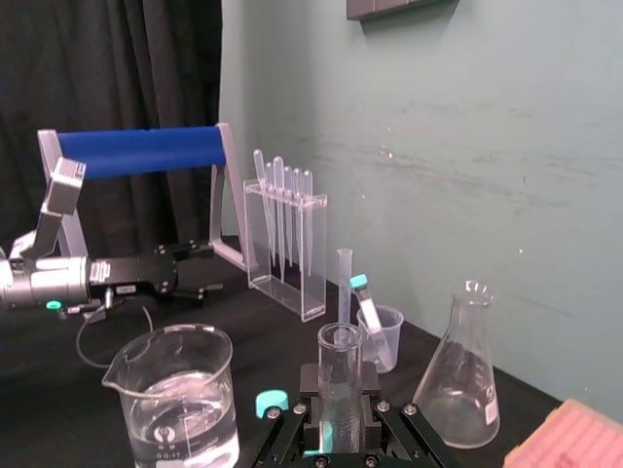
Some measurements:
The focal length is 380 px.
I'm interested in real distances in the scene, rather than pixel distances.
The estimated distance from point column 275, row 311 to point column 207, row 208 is 53 cm.
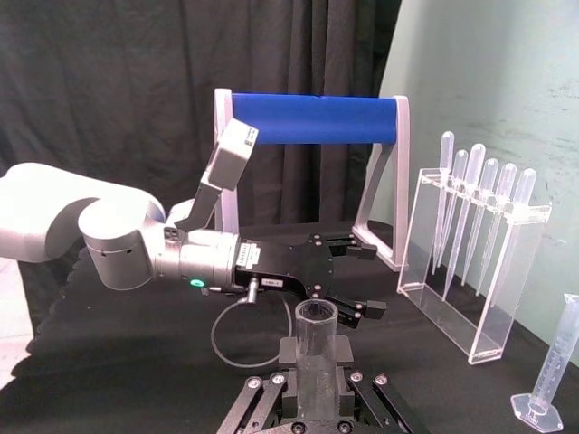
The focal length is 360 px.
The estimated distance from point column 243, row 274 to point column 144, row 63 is 106 cm.
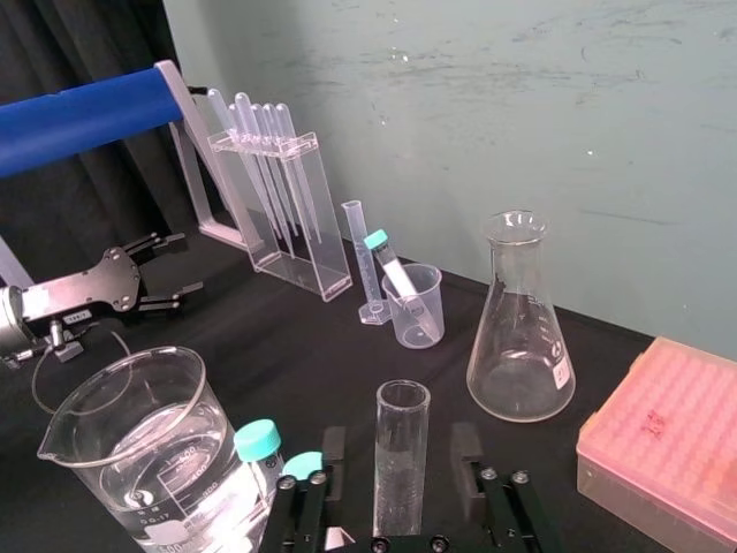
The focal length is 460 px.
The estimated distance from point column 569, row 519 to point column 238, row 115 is 50 cm.
